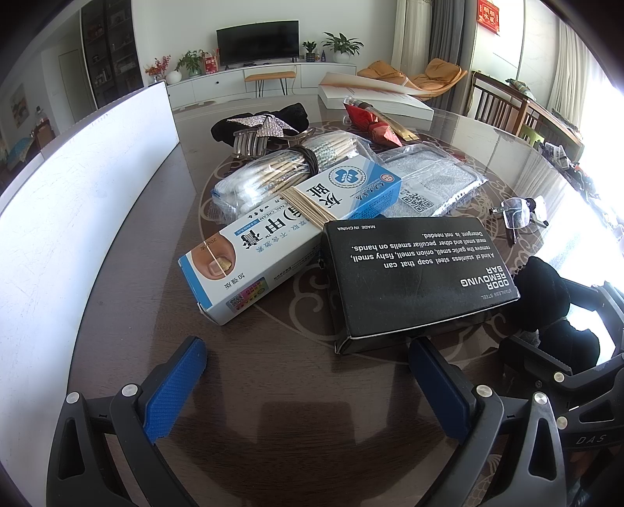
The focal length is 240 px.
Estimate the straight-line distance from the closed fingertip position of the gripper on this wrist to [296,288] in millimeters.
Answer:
26

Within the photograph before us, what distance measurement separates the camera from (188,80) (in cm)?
181.2

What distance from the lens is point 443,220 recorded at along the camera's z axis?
0.393ft

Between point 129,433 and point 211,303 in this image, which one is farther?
point 211,303

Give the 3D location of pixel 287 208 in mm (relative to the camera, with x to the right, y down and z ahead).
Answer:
(-11, -36, 135)

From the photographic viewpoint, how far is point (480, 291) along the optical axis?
0.314ft

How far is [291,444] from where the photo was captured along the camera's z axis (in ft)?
0.293

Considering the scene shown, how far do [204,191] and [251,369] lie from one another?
164 mm

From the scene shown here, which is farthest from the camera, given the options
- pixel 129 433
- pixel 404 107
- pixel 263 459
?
pixel 404 107

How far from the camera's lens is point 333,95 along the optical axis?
336 mm

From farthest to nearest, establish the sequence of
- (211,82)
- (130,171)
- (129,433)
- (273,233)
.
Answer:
(211,82)
(130,171)
(273,233)
(129,433)

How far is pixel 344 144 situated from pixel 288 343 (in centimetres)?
15.4

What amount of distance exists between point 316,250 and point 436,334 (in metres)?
0.083

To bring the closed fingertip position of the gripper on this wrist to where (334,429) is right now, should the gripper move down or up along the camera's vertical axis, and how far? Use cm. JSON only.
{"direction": "down", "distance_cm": 3.9}

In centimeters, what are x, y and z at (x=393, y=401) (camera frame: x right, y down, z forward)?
(4.3, 6.4, 10.0)

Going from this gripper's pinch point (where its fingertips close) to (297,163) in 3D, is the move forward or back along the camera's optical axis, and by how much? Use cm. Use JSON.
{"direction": "forward", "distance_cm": 2.6}

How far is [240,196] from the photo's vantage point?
0.140 m

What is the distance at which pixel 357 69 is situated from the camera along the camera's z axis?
192.2 cm

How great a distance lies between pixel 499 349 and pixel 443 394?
0.079 metres

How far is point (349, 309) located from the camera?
0.092m

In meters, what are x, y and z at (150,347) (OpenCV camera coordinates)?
(-0.091, 0.045, 0.114)

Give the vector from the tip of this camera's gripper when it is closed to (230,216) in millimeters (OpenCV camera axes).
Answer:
(-46, -68, 9)

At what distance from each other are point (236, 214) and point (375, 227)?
81mm

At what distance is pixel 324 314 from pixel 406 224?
0.065m

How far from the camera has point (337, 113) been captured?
33.1cm

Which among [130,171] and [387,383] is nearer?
[387,383]
